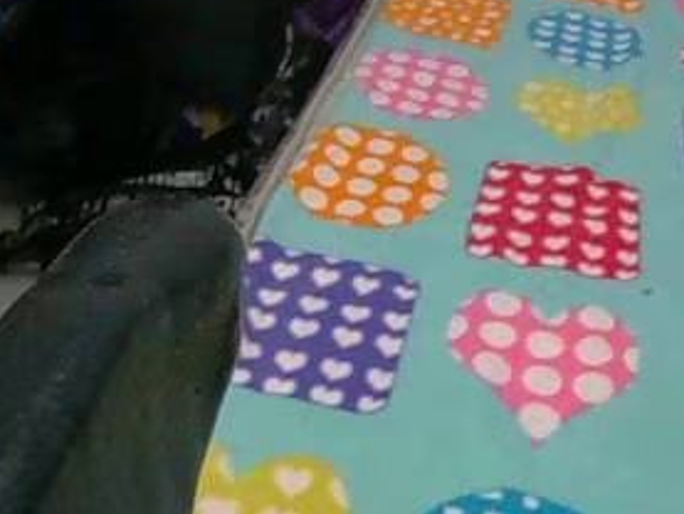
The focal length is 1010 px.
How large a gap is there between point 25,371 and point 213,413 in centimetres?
3.0

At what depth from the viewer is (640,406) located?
60.2 centimetres

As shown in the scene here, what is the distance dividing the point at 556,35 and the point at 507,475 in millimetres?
585

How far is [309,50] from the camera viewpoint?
3.879 ft

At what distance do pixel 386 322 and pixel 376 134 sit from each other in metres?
0.226

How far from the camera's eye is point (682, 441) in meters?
0.581

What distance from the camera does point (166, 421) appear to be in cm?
8.3

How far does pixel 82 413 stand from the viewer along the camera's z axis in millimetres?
68

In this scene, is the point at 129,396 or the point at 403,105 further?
the point at 403,105

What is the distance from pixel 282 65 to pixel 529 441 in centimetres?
70.1

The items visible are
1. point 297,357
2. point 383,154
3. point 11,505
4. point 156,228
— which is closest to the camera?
point 11,505

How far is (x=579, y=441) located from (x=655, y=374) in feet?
0.279

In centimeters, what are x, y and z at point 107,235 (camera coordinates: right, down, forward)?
(-2.0, -0.2, 9.0)

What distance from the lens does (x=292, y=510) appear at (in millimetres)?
530

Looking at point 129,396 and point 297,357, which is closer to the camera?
point 129,396

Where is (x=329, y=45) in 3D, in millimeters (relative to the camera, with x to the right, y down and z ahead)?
(-13, -249, 1198)

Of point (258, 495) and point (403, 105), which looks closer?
point (258, 495)

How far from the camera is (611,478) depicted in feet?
1.827

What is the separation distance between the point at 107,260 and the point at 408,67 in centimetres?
85.7

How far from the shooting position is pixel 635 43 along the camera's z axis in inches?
40.22

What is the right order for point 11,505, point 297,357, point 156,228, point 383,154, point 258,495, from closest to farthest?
1. point 11,505
2. point 156,228
3. point 258,495
4. point 297,357
5. point 383,154

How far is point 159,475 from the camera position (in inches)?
3.23

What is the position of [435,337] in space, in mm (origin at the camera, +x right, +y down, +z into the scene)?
(60, 51, 641)
